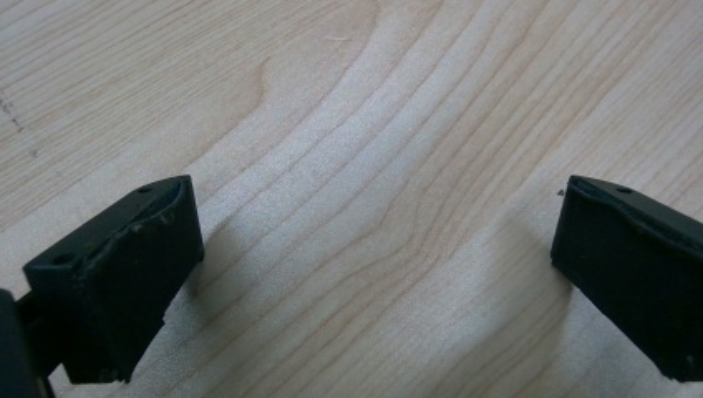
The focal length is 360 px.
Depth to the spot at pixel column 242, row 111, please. around 110 mm
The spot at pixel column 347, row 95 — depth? around 113 mm
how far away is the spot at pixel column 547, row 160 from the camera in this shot around 105 mm
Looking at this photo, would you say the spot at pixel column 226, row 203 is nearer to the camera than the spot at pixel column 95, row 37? yes
